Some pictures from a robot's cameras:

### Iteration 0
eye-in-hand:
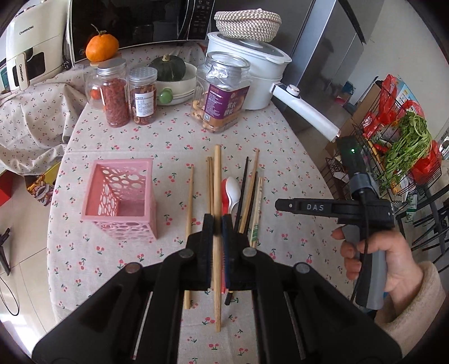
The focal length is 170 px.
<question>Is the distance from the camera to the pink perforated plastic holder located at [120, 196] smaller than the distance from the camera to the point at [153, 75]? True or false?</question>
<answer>True</answer>
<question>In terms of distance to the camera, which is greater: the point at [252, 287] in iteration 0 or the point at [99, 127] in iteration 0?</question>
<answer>The point at [99, 127] in iteration 0</answer>

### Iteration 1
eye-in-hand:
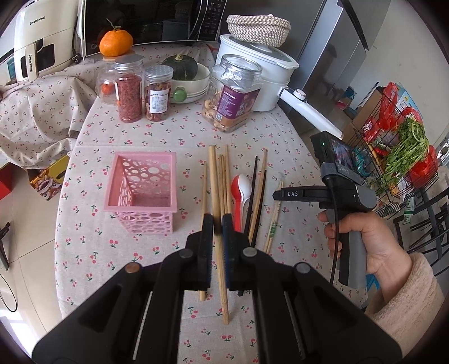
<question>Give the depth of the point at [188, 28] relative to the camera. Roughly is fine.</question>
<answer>403 millimeters</answer>
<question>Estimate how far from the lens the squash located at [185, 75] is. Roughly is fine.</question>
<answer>365 millimeters</answer>
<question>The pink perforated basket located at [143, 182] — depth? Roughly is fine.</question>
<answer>231 millimeters</answer>

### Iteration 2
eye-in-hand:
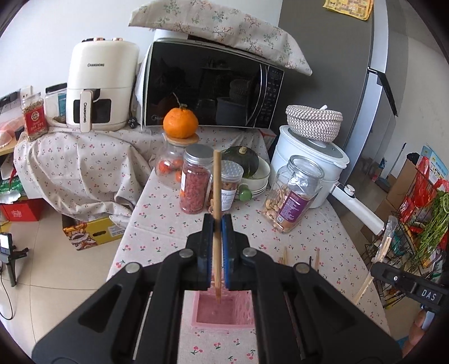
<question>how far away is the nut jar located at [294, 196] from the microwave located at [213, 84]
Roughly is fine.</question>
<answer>371 millimeters</answer>
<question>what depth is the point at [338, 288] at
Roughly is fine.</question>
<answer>247 millimeters</answer>
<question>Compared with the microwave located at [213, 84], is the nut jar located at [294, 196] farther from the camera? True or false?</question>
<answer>False</answer>
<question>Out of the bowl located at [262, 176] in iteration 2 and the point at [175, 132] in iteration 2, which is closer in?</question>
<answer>The point at [175, 132] in iteration 2</answer>

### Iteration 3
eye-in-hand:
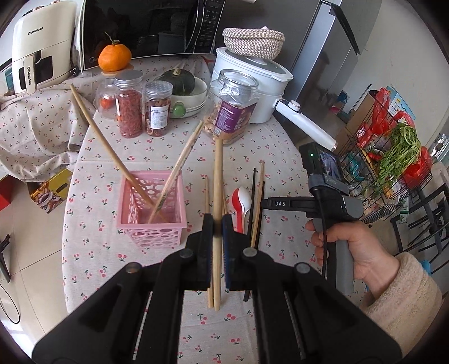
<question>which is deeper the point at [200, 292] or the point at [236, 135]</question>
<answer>The point at [236, 135]</answer>
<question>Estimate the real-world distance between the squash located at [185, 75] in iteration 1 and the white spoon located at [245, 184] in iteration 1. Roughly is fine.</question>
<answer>297 millimeters</answer>
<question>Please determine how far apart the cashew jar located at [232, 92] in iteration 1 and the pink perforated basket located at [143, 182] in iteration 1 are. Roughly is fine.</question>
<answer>231 millimeters</answer>
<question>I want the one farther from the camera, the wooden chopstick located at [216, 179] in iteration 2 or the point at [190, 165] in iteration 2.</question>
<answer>The point at [190, 165] in iteration 2</answer>
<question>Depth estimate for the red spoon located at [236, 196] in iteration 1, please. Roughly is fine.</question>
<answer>294 millimeters</answer>
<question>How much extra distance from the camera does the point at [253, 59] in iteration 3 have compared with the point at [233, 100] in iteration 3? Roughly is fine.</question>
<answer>66 millimeters</answer>
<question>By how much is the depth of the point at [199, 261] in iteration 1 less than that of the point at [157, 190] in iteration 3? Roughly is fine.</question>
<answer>155 millimeters</answer>
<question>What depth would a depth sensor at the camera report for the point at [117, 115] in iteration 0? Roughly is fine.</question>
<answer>305 millimeters</answer>
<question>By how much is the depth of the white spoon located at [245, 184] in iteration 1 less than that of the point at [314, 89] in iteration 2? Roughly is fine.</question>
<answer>274 millimeters</answer>
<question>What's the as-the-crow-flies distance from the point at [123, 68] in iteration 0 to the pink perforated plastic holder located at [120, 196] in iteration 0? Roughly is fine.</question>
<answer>230 millimeters</answer>
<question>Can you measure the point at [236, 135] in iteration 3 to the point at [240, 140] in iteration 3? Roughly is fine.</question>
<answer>38 millimeters</answer>
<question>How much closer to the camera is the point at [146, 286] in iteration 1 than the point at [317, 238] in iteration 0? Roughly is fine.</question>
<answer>213 millimeters</answer>
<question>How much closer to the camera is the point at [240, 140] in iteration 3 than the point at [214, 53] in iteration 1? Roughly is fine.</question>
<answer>151 millimeters</answer>
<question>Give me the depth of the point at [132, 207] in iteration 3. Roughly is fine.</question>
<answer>219 millimeters</answer>
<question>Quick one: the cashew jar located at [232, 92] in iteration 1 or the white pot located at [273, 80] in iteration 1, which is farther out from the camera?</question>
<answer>The white pot</answer>
